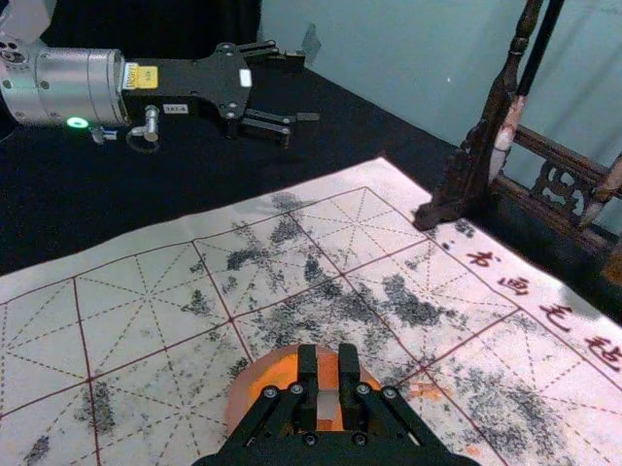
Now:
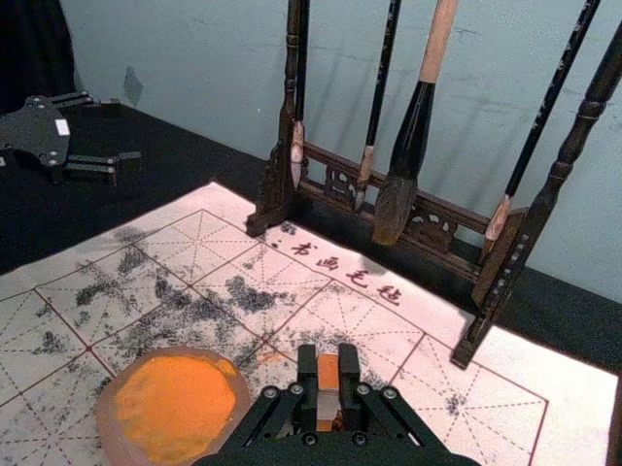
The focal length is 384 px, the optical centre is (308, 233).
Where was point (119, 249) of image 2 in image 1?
[274, 216]
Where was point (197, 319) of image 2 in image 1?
[346, 317]
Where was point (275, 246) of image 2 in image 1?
[446, 247]
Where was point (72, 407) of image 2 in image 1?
[207, 380]
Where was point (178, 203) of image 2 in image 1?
[340, 175]
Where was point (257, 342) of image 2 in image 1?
[412, 366]
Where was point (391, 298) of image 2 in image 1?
[606, 358]
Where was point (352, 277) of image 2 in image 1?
[548, 312]
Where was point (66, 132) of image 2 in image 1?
[248, 84]
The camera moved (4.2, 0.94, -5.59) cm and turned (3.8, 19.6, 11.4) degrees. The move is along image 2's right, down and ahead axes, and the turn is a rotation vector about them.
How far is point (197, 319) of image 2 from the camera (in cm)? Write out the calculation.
In image 1: (346, 317)
Lens distortion: small
With the camera's turn undone = (346, 317) rotated by (-3.8, -19.6, -11.4) degrees = (232, 350)
Disparity in x = 232 - 197 = 35 px
Pixels from centre = 232 - 308 = -76 px
Depth = (focal length * move right - pixels from centre * move ahead) / disparity = (384 * 4.2 - (-76) * (-5.59)) / 35 = (1612.8 - 424.84) / 35 = 1187.96 / 35 = 33.9 cm
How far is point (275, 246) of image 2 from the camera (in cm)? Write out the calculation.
In image 1: (446, 247)
Lens distortion: small
With the camera's turn undone = (446, 247) rotated by (-3.8, -19.6, -11.4) degrees = (313, 258)
Disparity in x = 313 - 275 = 38 px
Pixels from centre = 313 - 308 = 5 px
Depth = (focal length * move right - pixels from centre * move ahead) / disparity = (384 * 4.2 - 5 * (-5.59)) / 38 = (1612.8 - (-27.95)) / 38 = 1640.75 / 38 = 43.2 cm
